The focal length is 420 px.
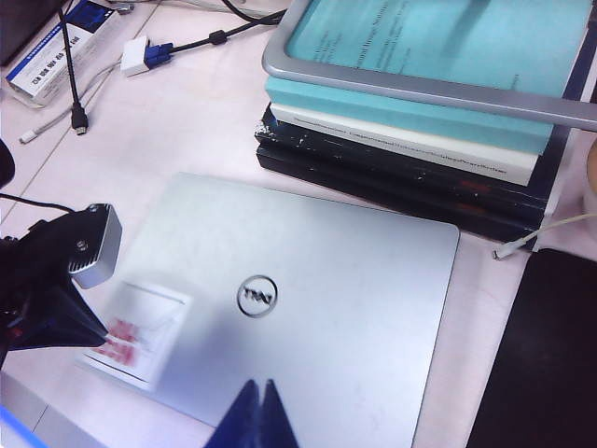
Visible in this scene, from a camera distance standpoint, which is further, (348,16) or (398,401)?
(348,16)

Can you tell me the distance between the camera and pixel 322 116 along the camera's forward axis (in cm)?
41.0

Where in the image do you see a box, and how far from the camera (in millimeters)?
(56, 52), 664 millimeters

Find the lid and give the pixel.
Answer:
(318, 318)

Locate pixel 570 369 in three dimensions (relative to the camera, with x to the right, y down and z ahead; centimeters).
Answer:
(20.5, 11.3, 32.8)

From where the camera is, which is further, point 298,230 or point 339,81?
point 298,230

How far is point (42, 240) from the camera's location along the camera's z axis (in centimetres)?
31.3

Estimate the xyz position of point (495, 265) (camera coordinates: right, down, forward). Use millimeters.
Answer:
(170, 38, 377)

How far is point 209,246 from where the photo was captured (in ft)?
1.467

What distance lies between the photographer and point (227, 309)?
16.22 inches

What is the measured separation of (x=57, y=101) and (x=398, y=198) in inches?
21.51

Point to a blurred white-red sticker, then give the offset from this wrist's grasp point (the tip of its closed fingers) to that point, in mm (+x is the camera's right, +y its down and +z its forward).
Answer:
(131, 333), offset (-164, 75, 333)

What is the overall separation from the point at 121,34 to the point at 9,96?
21.0cm

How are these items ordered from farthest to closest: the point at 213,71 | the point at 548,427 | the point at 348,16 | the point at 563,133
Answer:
the point at 213,71 > the point at 348,16 > the point at 563,133 > the point at 548,427

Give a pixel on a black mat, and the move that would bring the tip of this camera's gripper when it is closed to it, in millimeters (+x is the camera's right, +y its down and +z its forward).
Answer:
(540, 354), offset (196, 67, 242)

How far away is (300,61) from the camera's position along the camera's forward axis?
1.320ft

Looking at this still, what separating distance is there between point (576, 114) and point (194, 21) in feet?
1.767

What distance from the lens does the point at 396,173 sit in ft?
1.292

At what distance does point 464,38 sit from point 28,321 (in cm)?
41.1

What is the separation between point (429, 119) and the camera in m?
0.352

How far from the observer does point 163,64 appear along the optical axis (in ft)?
2.020
